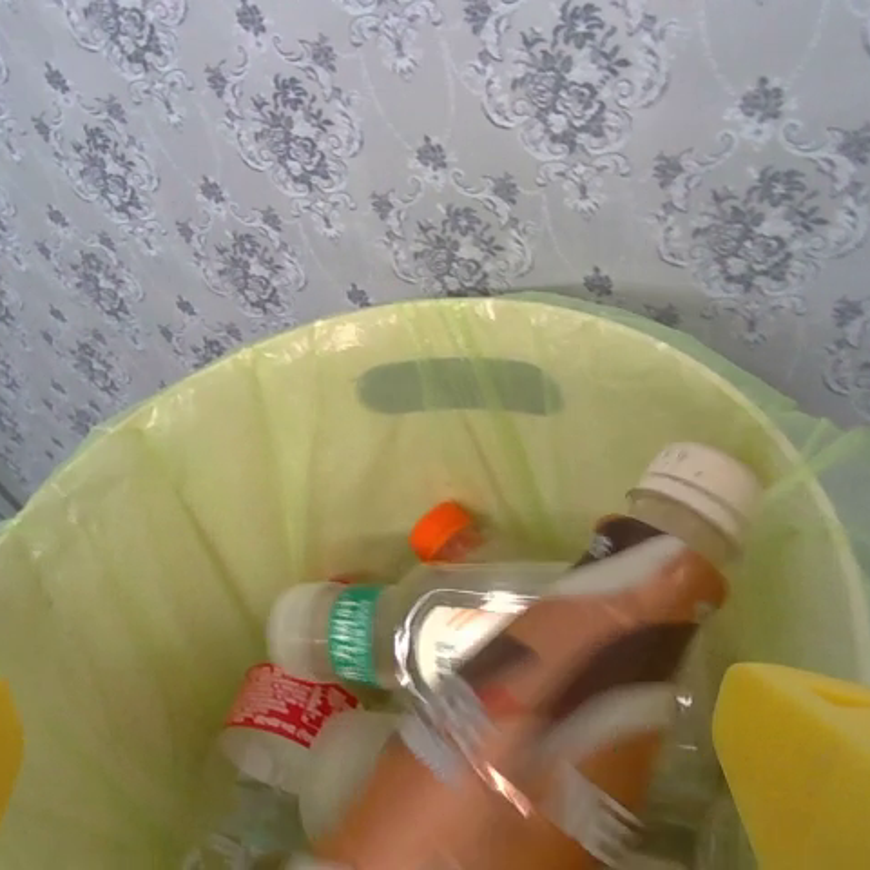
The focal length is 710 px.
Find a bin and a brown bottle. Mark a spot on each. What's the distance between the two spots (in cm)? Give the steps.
Bin: at (278, 470), depth ≈ 31.7 cm
Brown bottle: at (521, 771), depth ≈ 17.5 cm
Offset in the image plane ≈ 10.2 cm
Depth offset = 31.7 − 17.5 = 14.2 cm
Straight-line distance = √(offset in the image plane² + depth offset²) = √(10.2² + 14.2²) = 17.5 cm
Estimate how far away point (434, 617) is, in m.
0.242
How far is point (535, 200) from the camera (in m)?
0.278
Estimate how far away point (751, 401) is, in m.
0.186
